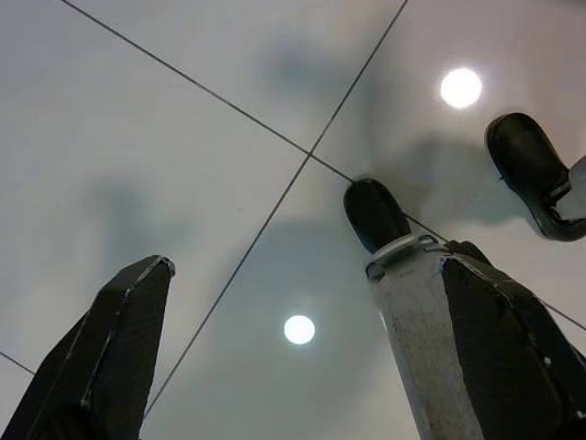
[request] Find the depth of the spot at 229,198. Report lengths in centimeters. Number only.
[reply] 64.6
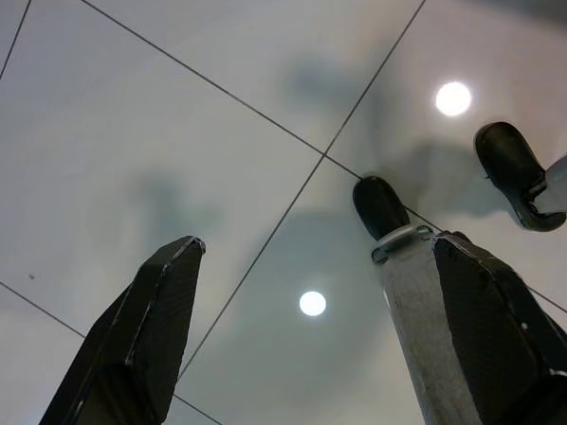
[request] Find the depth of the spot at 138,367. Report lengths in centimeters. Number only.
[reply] 7.0
